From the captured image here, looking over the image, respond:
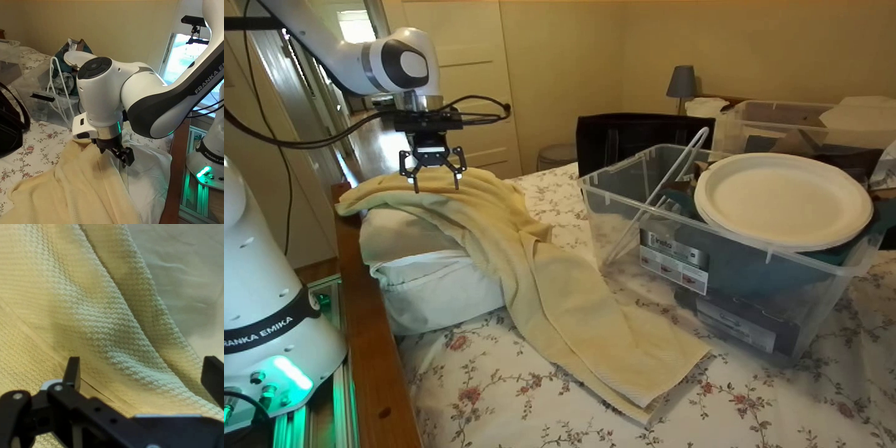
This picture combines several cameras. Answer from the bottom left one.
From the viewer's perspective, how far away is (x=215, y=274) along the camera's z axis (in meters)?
0.226

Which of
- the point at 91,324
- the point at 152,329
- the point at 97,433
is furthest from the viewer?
the point at 152,329

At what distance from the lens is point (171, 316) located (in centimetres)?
22.4

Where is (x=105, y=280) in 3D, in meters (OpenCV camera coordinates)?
(-0.005, -0.045, 0.183)

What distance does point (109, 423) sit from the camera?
0.273ft

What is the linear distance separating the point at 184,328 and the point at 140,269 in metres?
0.072

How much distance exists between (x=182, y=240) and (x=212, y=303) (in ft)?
0.223

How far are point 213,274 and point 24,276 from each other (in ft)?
0.570

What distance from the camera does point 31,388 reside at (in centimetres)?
18.6

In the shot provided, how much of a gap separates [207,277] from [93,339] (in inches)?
5.20

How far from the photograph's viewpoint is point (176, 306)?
224 millimetres

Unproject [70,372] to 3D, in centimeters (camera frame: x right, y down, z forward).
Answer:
(-2.4, 2.1, 13.2)

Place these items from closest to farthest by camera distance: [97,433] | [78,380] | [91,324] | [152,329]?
[97,433] < [78,380] < [91,324] < [152,329]

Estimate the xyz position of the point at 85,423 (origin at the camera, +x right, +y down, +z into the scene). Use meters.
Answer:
(-0.010, 0.033, 0.087)

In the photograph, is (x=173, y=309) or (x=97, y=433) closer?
(x=97, y=433)

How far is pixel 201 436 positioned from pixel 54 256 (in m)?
0.159

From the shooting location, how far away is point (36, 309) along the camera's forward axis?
183mm

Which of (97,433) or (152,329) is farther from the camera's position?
(152,329)

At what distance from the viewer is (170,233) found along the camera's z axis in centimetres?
22.8

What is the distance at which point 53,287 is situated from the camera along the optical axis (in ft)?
0.572

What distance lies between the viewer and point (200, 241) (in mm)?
227

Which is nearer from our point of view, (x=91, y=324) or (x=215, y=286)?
(x=91, y=324)

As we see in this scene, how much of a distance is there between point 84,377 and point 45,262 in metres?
0.096
